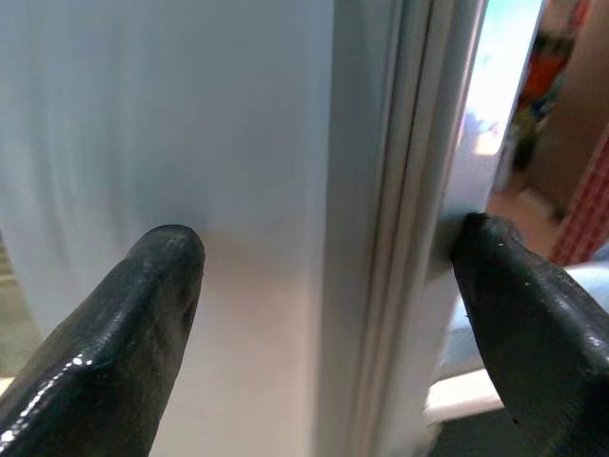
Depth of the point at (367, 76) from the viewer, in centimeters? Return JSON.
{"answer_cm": 9.0}
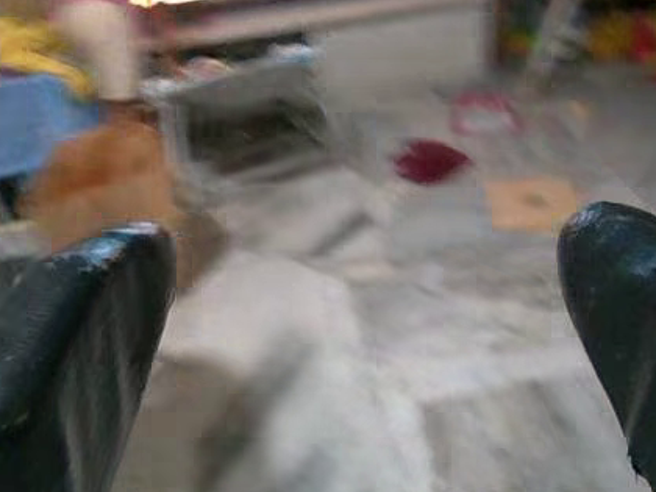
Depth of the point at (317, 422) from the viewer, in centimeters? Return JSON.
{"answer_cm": 108.6}
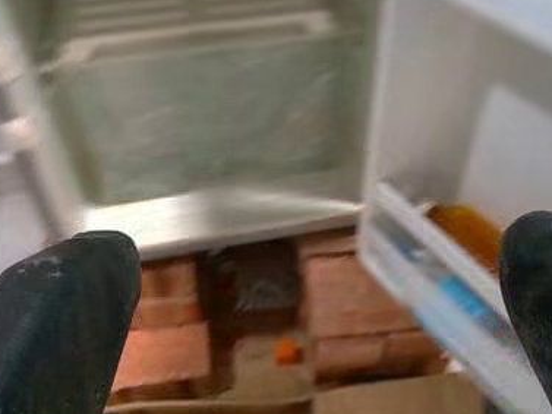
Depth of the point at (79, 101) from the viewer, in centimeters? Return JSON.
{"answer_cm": 72.8}
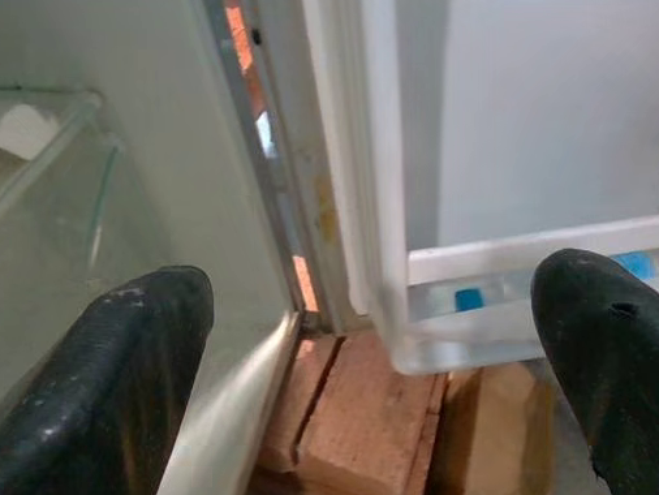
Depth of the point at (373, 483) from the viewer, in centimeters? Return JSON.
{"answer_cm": 44.3}
